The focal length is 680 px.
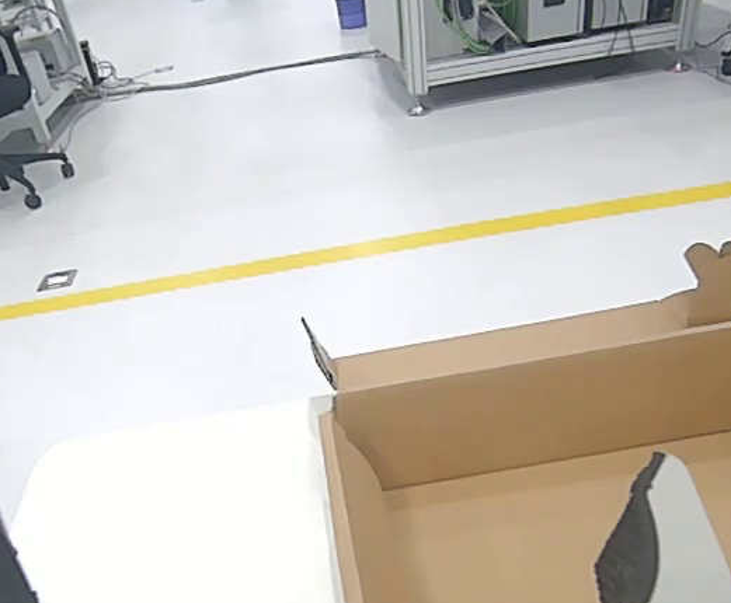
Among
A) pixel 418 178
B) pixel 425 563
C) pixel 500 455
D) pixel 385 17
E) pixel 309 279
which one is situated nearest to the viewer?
pixel 425 563

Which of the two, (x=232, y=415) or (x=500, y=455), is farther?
(x=232, y=415)

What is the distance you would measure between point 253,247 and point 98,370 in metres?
0.706

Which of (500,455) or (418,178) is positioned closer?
(500,455)

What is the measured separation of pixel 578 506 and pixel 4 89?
3.145 meters

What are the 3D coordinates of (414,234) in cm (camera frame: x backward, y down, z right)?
(-220.0, -20.3, 15.1)

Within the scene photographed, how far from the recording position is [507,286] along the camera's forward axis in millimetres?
1896

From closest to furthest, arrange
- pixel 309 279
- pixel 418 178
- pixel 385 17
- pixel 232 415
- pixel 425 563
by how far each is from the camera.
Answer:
pixel 425 563
pixel 232 415
pixel 309 279
pixel 418 178
pixel 385 17

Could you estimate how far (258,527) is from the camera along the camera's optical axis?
1.292 ft

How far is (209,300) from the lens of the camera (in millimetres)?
2008

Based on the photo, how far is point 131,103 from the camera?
396.1cm

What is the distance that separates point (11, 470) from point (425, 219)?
1.463m

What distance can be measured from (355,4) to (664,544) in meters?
4.645

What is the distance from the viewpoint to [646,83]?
3.085 metres

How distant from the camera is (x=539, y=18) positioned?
3093 millimetres

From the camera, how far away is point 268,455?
0.446 metres

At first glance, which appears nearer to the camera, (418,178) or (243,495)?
(243,495)

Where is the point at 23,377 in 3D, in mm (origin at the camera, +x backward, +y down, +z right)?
(-1790, 204, -962)

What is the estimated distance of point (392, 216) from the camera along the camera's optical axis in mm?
2331

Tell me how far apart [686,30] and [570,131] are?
93.2 cm

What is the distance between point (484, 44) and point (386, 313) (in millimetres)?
1814

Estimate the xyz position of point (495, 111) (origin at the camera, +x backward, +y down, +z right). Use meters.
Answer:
(-3.010, -0.774, 0.532)

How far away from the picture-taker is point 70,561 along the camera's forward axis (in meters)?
0.377
